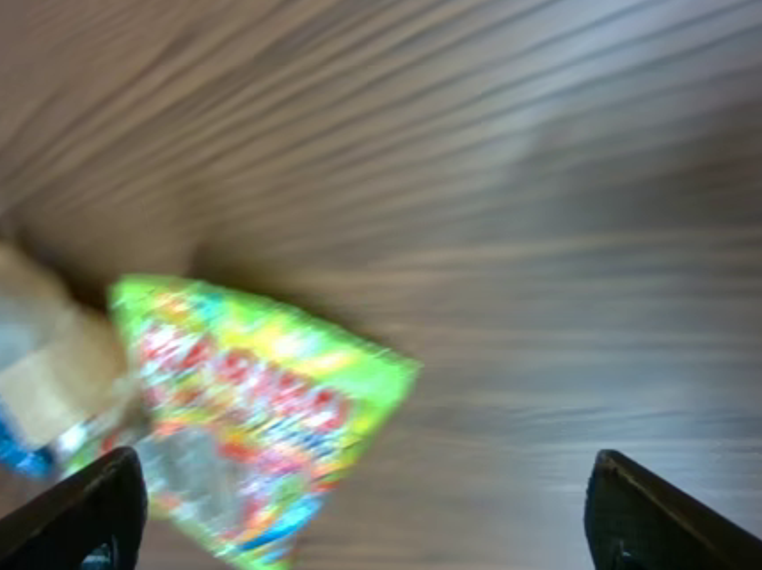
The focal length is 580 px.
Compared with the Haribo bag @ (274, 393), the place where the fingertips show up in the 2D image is lower.
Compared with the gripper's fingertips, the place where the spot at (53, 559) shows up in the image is lower.
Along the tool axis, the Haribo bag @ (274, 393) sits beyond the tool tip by 6.3 inches.
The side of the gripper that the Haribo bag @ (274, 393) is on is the left.
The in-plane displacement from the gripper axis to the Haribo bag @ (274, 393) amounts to 1.7 inches left and 4.0 inches down.
